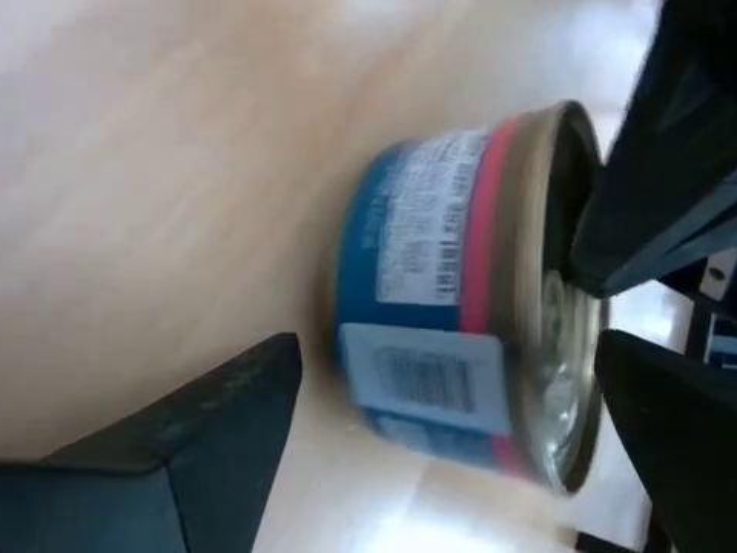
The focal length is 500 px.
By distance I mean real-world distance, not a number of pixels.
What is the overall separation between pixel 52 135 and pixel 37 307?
0.023 m

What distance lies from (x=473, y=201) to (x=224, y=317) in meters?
0.051

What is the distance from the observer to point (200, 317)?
8.8 centimetres

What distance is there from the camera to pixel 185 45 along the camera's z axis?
0.268ft

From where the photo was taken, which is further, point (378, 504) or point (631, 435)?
point (378, 504)

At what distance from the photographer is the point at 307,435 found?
4.38 inches

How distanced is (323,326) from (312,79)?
0.052m

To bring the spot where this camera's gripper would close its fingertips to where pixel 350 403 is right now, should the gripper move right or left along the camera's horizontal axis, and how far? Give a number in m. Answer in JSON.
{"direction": "left", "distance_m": 0.020}

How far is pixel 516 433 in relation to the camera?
94 millimetres

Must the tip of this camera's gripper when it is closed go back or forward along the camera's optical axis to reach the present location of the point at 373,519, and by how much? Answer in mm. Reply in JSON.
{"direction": "forward", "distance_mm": 24}

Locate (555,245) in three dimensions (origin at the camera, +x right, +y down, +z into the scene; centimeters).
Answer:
(3.8, -0.6, 10.0)

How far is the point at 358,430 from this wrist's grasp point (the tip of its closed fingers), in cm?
3.1

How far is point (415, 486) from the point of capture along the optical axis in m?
0.147

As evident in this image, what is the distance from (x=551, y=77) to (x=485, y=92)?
57 mm

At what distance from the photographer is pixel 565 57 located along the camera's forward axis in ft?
0.672

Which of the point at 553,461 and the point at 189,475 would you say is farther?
the point at 553,461

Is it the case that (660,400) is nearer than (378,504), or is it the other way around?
(660,400)

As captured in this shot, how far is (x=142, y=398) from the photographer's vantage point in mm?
82

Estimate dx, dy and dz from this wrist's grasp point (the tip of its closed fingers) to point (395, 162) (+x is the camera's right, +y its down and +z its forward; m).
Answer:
(-0.010, -0.044, 0.004)

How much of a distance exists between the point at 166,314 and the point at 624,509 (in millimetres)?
397

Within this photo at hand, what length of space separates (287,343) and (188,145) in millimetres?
47

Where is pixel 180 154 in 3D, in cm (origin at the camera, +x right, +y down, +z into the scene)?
(-3.1, -2.0, 8.3)

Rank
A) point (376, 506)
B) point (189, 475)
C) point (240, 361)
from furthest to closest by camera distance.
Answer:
point (376, 506), point (240, 361), point (189, 475)

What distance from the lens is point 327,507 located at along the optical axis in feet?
0.387

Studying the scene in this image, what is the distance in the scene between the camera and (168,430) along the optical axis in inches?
2.57

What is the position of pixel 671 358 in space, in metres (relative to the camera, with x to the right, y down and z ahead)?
(0.055, 0.015, 0.087)

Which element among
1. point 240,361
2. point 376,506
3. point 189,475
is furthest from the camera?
point 376,506
